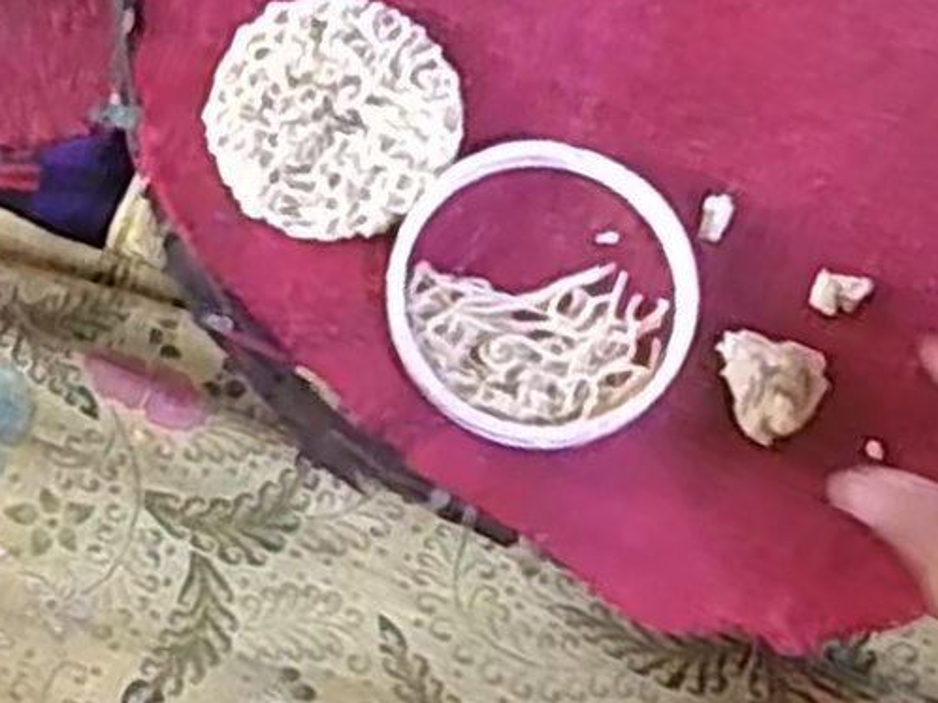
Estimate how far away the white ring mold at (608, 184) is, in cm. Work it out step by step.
Edges: (384, 295), (702, 295)
True size ≈ 9.2 cm
Size in pixels = 702 - 384 = 318 px
Focal length ≈ 1460 px
Depth = focal length × true size / size in pixels = 1460 × 9.2 / 318 = 42.2 cm
